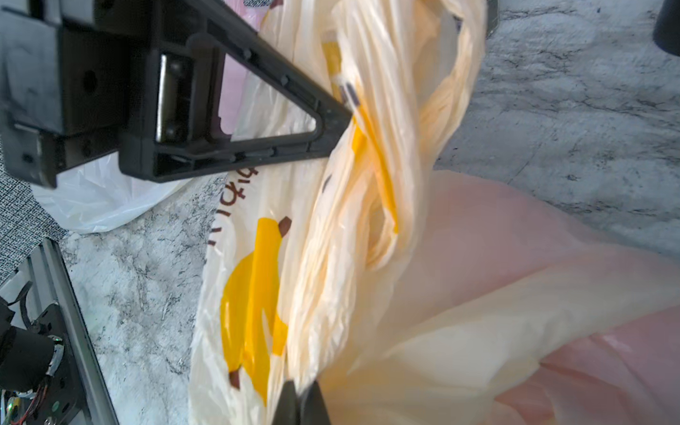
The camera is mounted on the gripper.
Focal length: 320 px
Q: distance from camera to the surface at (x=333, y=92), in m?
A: I'd estimate 0.118 metres.
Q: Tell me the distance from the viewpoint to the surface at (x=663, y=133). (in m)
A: Around 0.298 metres.
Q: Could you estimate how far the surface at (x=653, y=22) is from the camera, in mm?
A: Roughly 368 millimetres from the viewpoint.
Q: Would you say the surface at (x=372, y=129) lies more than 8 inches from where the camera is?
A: No.
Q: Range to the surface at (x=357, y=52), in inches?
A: Approximately 4.0 inches.
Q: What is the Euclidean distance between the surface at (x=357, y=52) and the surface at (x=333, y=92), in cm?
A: About 1.9 centimetres.
